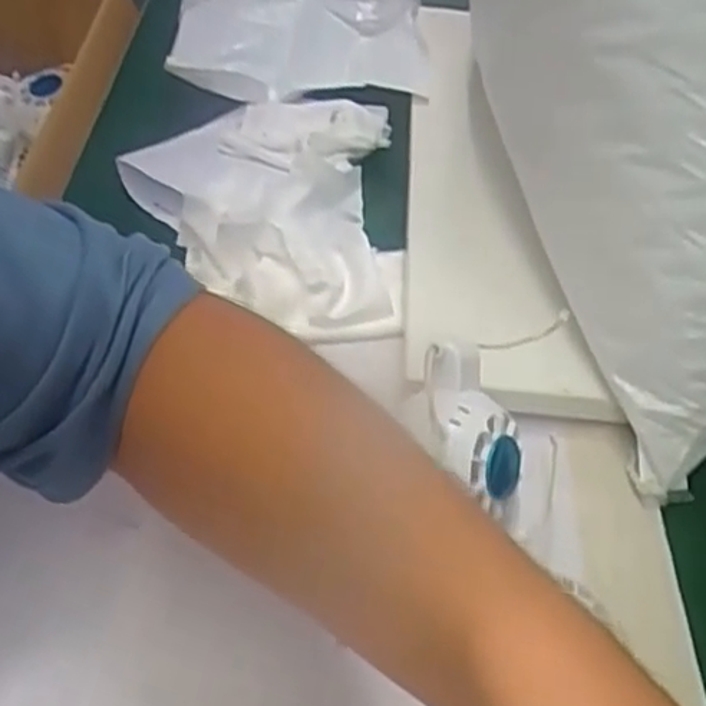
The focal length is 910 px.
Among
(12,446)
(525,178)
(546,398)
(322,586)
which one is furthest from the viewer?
(525,178)

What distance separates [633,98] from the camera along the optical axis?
382 millimetres

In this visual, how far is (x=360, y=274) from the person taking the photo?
1.643ft

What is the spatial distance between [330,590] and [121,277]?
13.4 cm

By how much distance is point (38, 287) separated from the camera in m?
0.299

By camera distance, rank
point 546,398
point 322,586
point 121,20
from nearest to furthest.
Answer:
point 322,586, point 546,398, point 121,20

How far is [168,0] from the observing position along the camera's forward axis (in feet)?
2.596

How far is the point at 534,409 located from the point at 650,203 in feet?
0.373

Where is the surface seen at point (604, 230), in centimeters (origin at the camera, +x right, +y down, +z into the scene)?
(11.7, -5.7, 41.9)

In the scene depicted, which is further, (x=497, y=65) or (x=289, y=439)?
(x=497, y=65)

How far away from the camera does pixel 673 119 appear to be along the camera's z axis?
37.4 cm

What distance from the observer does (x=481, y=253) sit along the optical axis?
570mm

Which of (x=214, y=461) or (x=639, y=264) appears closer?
(x=214, y=461)

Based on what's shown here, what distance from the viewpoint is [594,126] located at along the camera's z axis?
41.0cm

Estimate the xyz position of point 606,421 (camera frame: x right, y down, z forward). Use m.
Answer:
(0.124, 0.033, 0.445)

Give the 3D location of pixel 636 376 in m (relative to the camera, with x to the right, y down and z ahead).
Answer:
(0.130, 0.011, 0.416)

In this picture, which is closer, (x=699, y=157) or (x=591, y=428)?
(x=699, y=157)

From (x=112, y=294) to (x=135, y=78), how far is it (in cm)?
61.3

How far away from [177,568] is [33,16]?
57.4 cm

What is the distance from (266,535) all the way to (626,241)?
0.706 feet

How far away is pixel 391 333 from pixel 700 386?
16.5cm

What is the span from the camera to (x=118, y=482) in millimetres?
405
